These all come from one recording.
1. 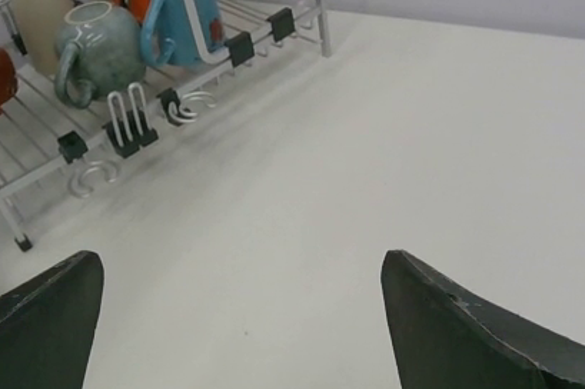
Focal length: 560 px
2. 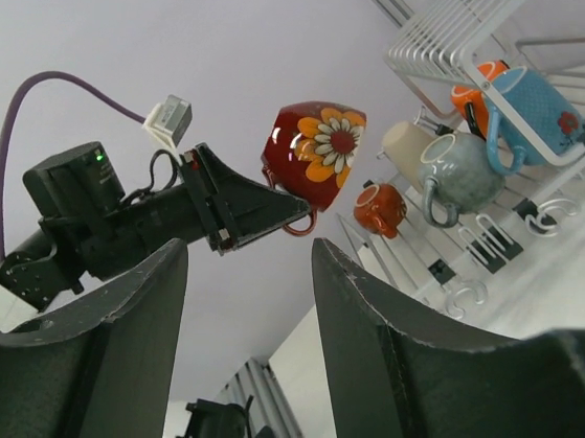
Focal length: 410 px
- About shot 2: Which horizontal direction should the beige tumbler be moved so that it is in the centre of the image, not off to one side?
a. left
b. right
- a. left
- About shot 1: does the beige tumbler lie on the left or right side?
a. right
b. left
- b. left
